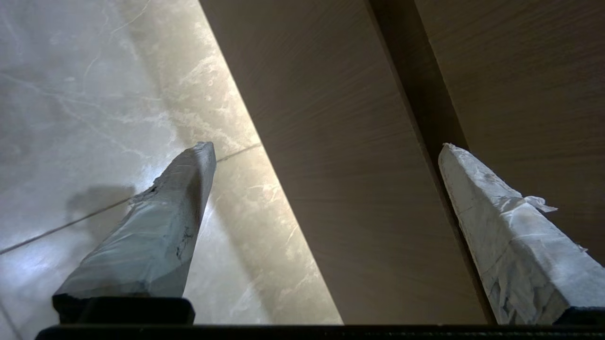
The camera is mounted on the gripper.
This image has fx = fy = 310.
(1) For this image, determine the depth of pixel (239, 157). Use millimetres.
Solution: Looks like 545 millimetres.
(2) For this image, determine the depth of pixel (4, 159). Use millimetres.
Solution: Looks like 406 millimetres.
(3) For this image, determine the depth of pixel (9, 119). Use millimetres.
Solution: Looks like 412 millimetres.
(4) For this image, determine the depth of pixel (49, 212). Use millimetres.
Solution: Looks like 422 millimetres.
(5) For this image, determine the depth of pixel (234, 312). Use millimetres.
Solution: Looks like 523 millimetres.
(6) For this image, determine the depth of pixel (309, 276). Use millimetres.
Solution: Looks like 592 millimetres.
